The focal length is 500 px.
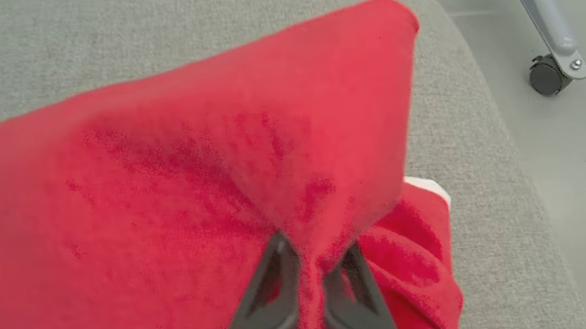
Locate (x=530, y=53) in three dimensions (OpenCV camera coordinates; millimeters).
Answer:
(350, -164, 743)

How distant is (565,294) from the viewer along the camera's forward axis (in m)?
0.221

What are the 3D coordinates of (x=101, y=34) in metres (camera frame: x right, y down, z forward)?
(-0.107, -0.072, 0.283)

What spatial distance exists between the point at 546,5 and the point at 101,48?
2.440 ft

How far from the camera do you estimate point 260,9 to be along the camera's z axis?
312 millimetres

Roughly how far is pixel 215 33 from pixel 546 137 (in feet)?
1.707

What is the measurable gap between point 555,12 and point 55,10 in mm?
753

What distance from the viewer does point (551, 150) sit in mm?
640

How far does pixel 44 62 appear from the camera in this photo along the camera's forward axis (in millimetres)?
267

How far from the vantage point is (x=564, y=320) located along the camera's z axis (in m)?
0.213

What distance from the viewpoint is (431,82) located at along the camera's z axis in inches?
11.74

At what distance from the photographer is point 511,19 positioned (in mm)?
782

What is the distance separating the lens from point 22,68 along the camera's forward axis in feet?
0.864

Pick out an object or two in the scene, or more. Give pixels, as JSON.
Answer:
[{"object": "black castor", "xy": [545, 75]}]
